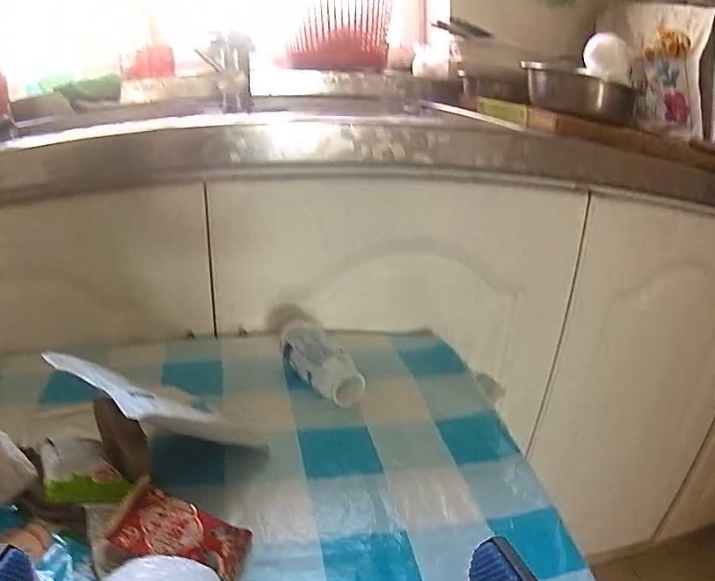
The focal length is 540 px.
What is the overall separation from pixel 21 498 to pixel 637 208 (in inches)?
26.04

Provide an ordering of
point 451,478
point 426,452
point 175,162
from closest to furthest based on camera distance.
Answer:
point 451,478, point 426,452, point 175,162

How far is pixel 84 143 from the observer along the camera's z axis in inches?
16.18

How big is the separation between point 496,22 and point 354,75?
1.044ft

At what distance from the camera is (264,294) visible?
1.732 feet

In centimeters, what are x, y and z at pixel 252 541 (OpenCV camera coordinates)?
(-6.0, 14.8, 29.4)

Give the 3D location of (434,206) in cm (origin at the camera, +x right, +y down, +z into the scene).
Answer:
(7.7, -8.3, 53.0)

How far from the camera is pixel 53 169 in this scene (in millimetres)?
412

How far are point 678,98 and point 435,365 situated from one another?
0.710 metres

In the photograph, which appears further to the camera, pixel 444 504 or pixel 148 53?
pixel 148 53

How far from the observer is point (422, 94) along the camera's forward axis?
0.985 m

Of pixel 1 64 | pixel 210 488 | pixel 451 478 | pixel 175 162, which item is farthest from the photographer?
pixel 1 64

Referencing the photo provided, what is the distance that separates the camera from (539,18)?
0.968 m

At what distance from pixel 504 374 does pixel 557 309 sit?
0.101m

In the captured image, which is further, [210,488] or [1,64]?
[1,64]

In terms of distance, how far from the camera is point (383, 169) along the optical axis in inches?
19.76

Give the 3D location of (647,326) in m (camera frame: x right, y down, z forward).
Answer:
(0.390, 0.029, 0.653)

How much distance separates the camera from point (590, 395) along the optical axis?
67.6 centimetres

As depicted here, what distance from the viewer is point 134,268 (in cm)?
48.6

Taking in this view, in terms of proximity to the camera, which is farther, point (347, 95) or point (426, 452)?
point (347, 95)

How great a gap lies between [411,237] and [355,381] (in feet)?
0.554

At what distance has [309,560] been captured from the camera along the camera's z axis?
284 mm

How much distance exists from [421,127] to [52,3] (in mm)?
829
